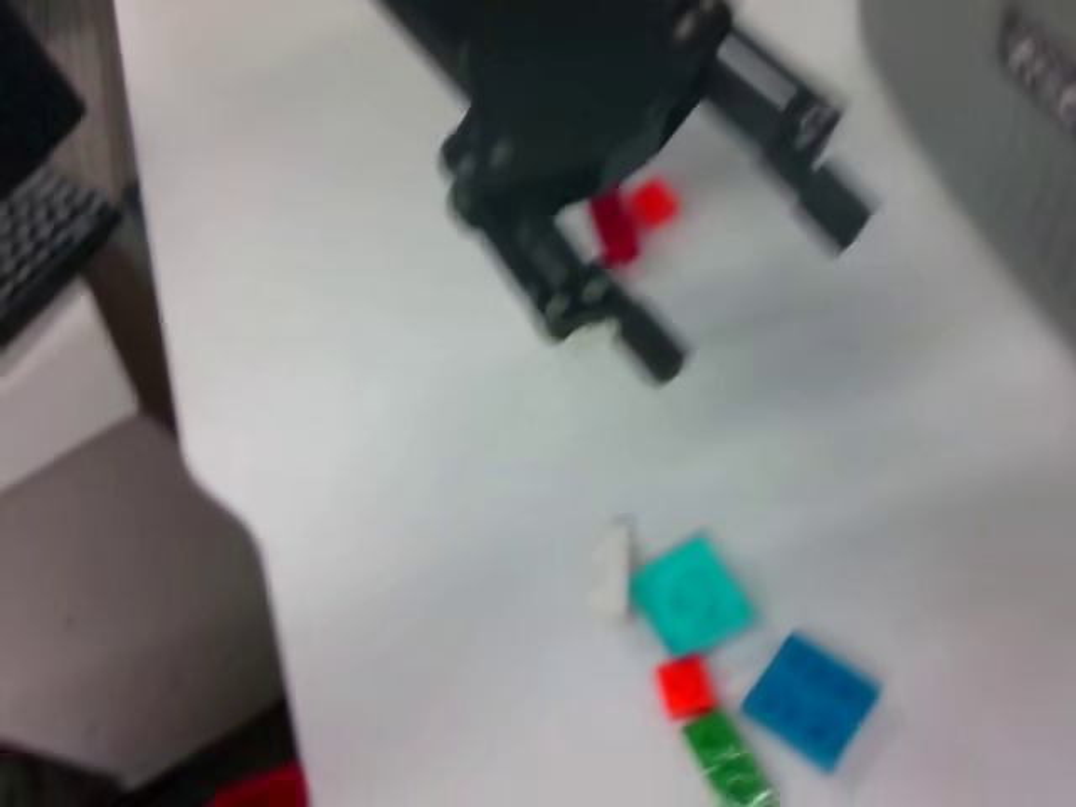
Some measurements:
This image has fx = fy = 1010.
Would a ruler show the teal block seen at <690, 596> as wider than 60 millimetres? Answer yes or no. No
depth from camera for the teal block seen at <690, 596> 33.9 centimetres
